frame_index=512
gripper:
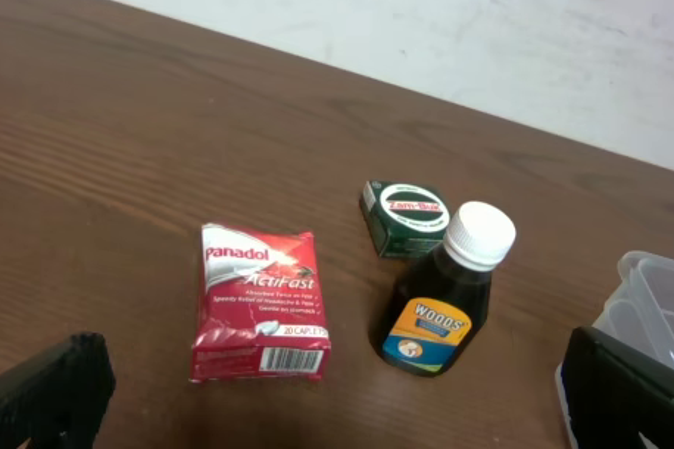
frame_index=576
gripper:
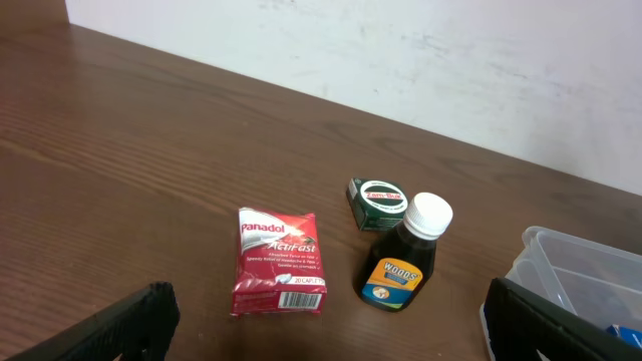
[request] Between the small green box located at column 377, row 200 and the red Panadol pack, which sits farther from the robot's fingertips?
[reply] the small green box
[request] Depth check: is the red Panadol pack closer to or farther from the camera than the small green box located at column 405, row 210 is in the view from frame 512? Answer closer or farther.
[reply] closer
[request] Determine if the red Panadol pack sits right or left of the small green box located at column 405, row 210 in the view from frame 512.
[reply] left
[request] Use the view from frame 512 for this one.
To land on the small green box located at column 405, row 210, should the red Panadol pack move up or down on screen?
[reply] up
